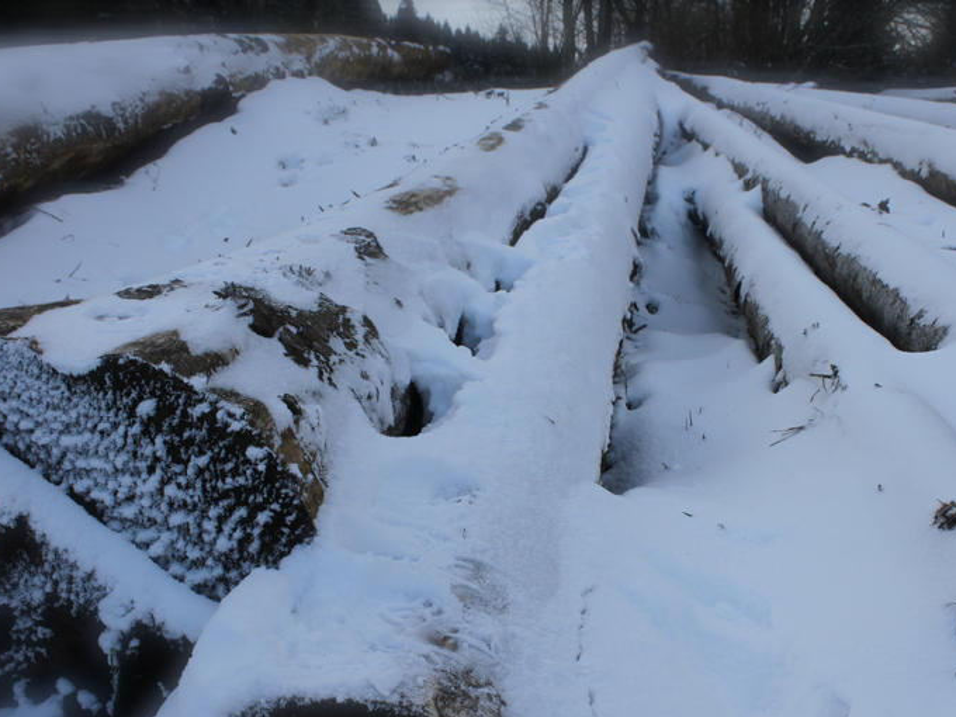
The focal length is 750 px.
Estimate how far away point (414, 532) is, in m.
2.097
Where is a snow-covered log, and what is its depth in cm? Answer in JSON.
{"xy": [913, 402], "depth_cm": 282.4}
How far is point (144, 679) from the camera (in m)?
1.931
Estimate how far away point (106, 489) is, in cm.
196.9
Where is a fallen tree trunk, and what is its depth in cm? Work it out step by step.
Pixel: (837, 239)
Edges: (688, 110), (944, 338)
Span in the image = √((944 − 688)² + (338 − 110)²) = 343 px
Actual span ≈ 204.3 cm
Distance from the camera = focal length × actual span / span in the image = 750 × 204.3 / 343 = 446.7 cm
